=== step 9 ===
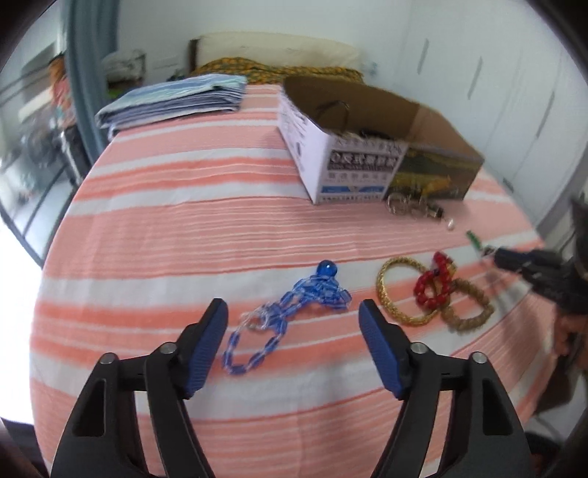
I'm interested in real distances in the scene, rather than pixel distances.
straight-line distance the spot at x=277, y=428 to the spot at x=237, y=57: 221 cm
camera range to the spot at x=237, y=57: 142 cm
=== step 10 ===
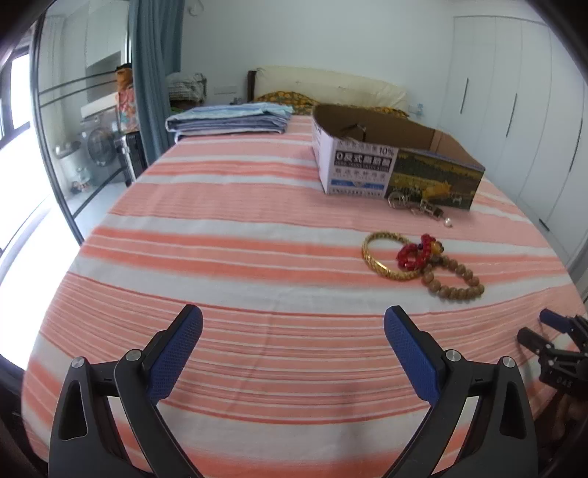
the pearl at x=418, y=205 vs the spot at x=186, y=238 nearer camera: the spot at x=186, y=238
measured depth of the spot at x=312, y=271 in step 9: 18 cm
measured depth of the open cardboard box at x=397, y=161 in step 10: 26 cm
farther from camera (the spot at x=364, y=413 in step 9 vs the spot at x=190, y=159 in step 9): the spot at x=190, y=159 in step 9
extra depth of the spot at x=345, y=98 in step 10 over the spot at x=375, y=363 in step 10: 178 cm
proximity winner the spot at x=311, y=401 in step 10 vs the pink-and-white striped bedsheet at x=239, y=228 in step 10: the spot at x=311, y=401 in step 10
